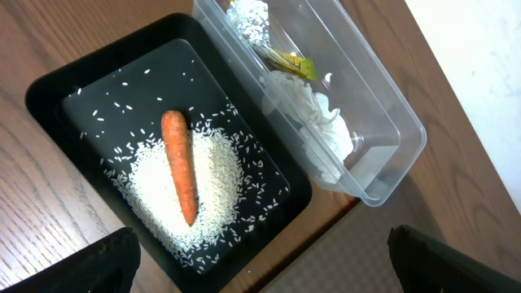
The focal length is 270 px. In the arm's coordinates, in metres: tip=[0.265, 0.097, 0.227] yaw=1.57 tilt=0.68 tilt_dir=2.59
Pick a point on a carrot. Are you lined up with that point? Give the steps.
Carrot: pixel (174, 130)
Going straight down, the gripper lands at: (185, 196)
Gap right in the image ≈ -0.015 m
Gap up in the image ≈ 0.072 m
Image right, in the arm's axes = (cos(yaw), sin(yaw)) = (cos(1.57), sin(1.57)) = (0.001, 1.000)
Image up, in the arm's axes = (-sin(yaw), cos(yaw)) = (-1.000, 0.001)
Move = gap right * image right + gap up * image up = -0.015 * (0.001, 1.000) + 0.072 * (-1.000, 0.001) = (-0.072, -0.015) m
Target = tip + move = (0.265, 0.097) + (-0.072, -0.015) = (0.193, 0.082) m
Distance to move = sqrt((-0.072)^2 + (-0.015)^2) = 0.074 m
Lined up (within 0.02 m)? 0.074 >= 0.02, so no
